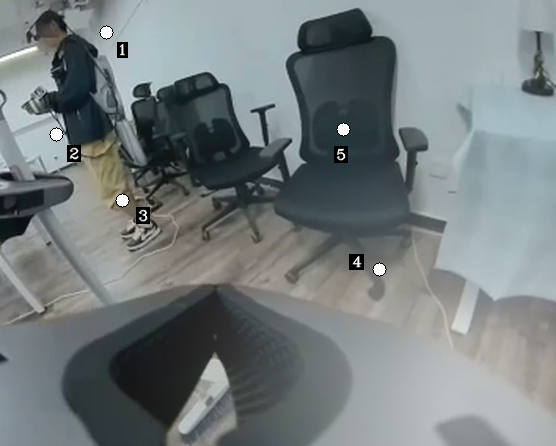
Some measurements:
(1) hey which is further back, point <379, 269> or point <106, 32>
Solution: The farther one is point <106, 32>.
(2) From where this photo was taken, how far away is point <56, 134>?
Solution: I'd say 3.47 meters.
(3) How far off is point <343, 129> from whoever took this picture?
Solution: 1.09 meters or so.
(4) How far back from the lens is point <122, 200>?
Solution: Estimated at 1.35 meters.
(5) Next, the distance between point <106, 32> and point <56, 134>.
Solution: I'd say 2.76 meters.
